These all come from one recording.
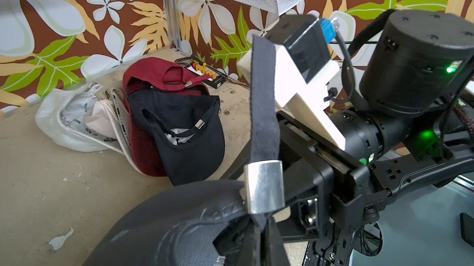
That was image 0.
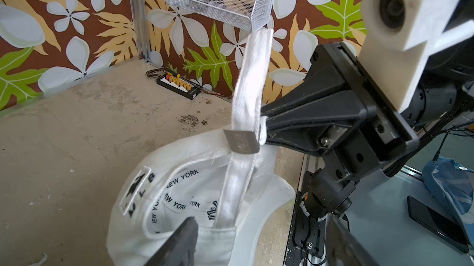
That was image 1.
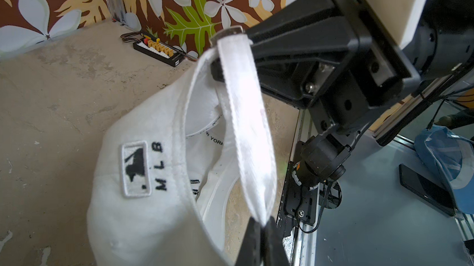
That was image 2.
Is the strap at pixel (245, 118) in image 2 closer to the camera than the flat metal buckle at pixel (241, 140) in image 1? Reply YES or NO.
YES

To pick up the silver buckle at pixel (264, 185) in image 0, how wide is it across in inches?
about 0.7 inches

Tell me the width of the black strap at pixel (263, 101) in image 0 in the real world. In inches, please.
about 0.5 inches

